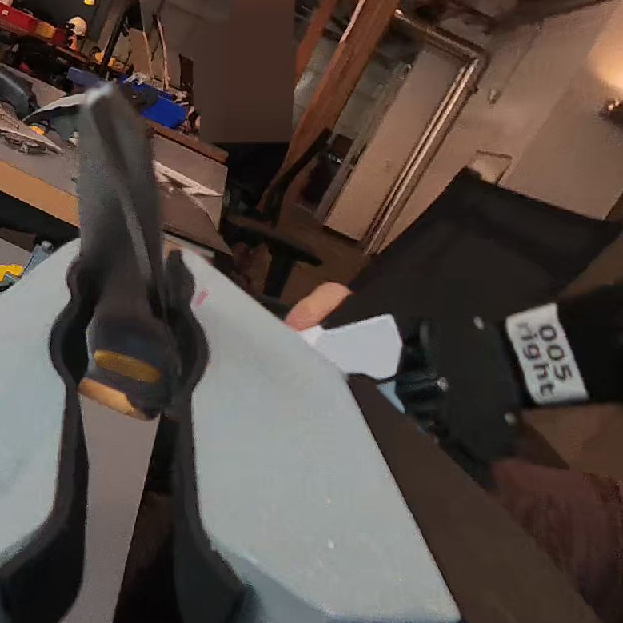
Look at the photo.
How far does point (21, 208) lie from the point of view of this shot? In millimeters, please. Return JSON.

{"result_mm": 677}

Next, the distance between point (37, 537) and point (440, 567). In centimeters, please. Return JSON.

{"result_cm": 4.3}

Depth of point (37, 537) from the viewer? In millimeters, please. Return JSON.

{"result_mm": 65}

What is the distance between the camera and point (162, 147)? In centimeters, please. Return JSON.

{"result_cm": 148.6}

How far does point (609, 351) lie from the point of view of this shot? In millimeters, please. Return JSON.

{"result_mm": 280}

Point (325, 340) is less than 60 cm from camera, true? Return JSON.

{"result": true}

